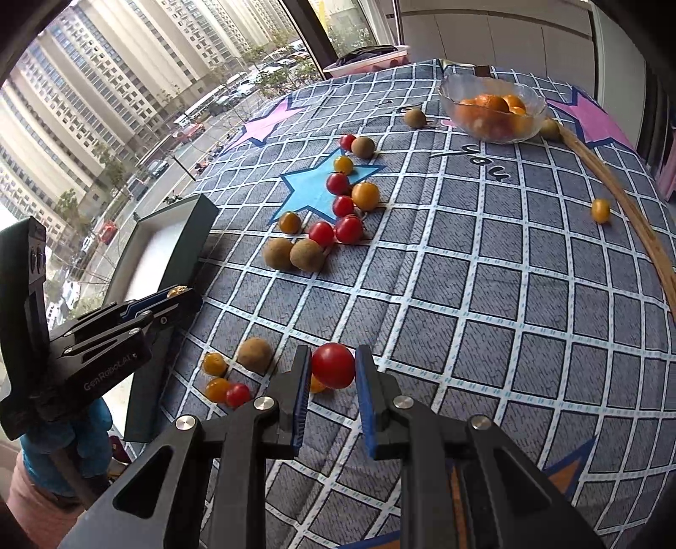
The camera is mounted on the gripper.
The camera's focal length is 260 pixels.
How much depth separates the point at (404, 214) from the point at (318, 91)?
The point at (318, 91) is 246 mm farther back.
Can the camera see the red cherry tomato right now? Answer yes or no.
yes
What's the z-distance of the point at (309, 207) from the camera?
Close to 253 mm.
